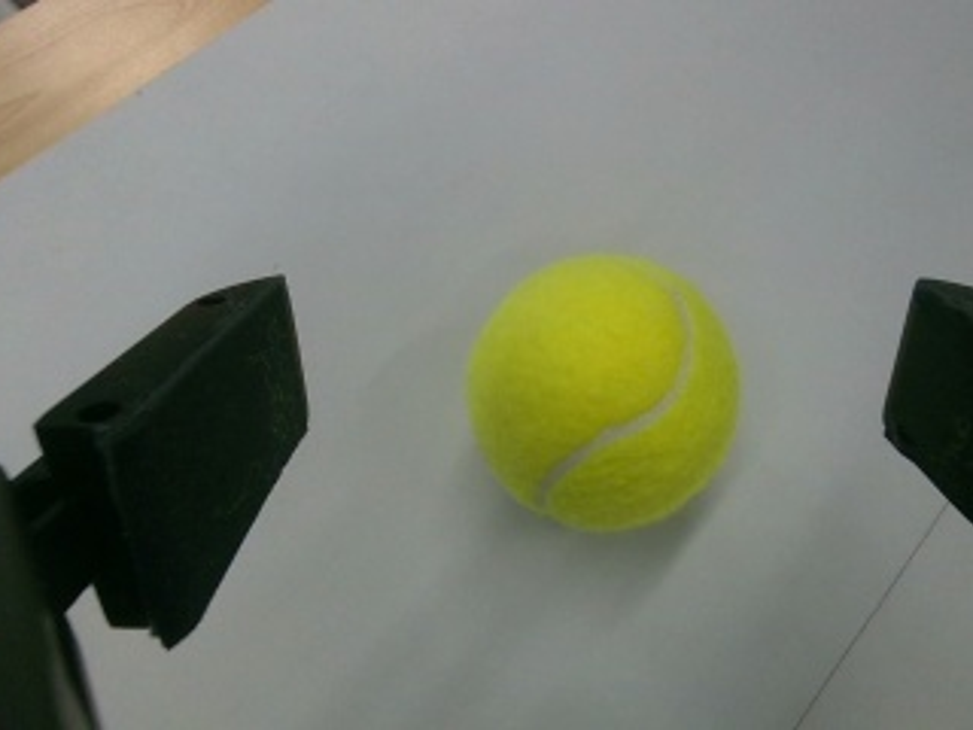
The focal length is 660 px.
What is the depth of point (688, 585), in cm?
17.8
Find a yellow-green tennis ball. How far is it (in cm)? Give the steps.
Position in the image: (603, 360)
Opposite edges: (603, 257), (603, 530)
Size in pixels = 530 - 257 = 273 px
True size ≈ 6.1 cm
Distance from the camera = focal length × true size / size in pixels = 660 × 6.1 / 273 = 14.7 cm
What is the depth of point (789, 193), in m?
0.228
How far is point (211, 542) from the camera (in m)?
0.074
